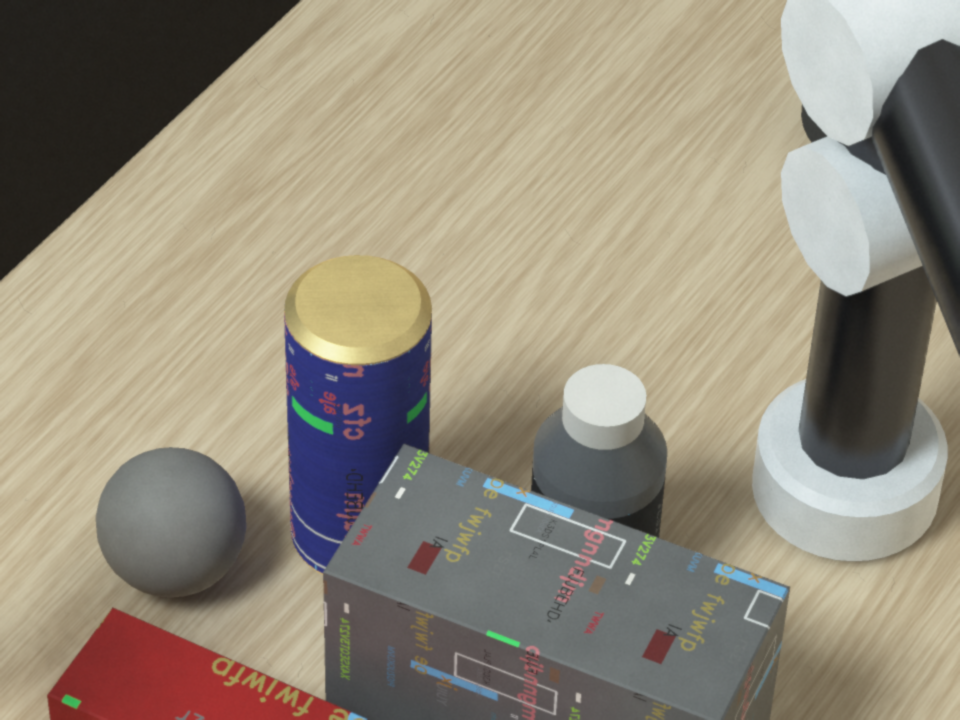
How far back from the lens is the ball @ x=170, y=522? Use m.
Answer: 1.20
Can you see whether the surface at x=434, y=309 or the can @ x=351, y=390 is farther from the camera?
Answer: surface at x=434, y=309
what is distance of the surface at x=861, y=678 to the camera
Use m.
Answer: 1.23
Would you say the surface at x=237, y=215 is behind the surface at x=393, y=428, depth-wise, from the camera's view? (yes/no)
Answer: Yes.
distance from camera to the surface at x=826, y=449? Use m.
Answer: 1.24
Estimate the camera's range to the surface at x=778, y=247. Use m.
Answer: 1.37
